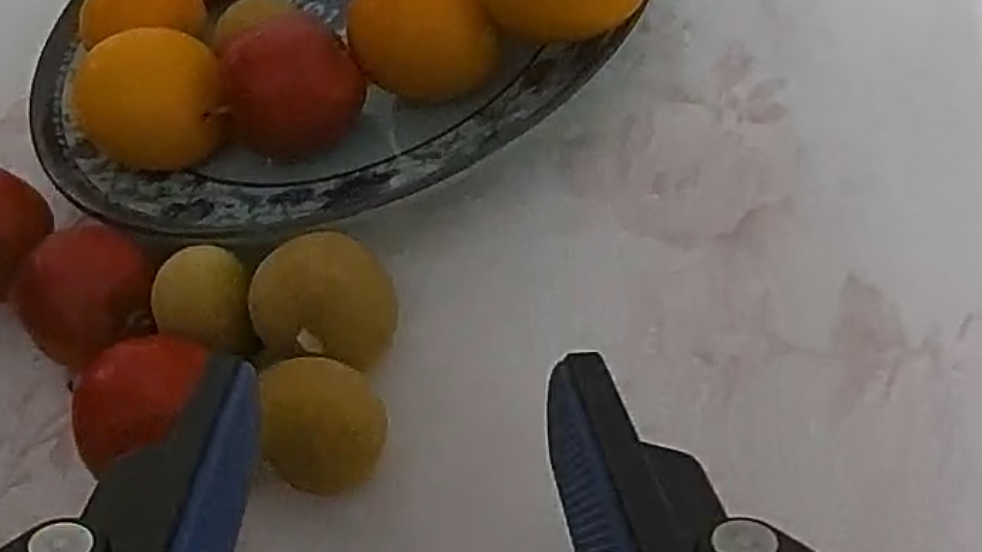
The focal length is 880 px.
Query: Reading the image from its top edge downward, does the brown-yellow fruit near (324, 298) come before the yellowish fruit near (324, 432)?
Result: yes
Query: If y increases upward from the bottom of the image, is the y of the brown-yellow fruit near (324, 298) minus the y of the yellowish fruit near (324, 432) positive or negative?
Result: positive
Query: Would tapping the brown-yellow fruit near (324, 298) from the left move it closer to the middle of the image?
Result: yes
